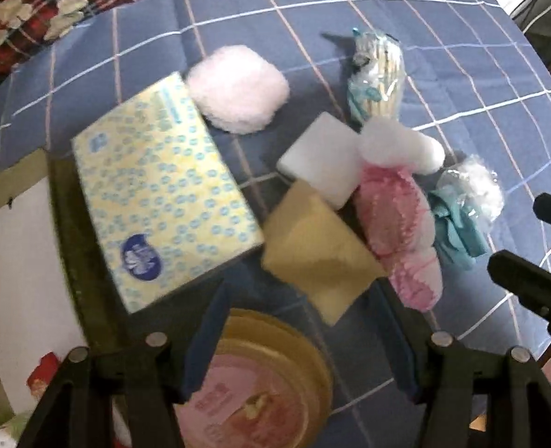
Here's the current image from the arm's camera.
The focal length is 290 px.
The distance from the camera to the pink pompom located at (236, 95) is 184 mm.
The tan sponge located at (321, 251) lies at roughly 131 mm from the camera.
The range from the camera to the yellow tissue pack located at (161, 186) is 152 mm.
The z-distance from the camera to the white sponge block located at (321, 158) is 187 mm.
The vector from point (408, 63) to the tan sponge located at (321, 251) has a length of 238 mm.
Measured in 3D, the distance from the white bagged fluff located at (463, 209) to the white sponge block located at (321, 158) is 120 mm.
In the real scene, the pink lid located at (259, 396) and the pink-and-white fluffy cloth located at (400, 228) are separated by 129 mm, point to point.
